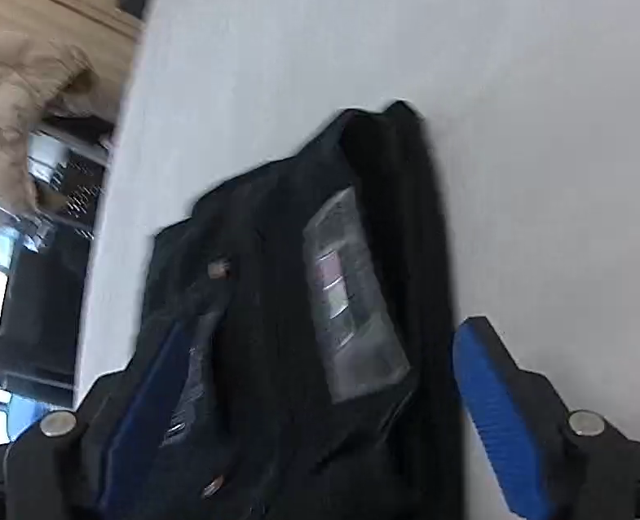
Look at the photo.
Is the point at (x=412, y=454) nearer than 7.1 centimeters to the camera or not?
no
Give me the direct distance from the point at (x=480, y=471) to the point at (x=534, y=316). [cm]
approx. 6.2 centimeters
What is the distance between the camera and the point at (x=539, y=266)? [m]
approx. 0.174 meters
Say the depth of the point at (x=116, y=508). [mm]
approx. 70 millimeters
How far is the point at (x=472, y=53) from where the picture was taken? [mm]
approx. 226 millimeters
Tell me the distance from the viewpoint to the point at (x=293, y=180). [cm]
approx. 27.2 centimeters
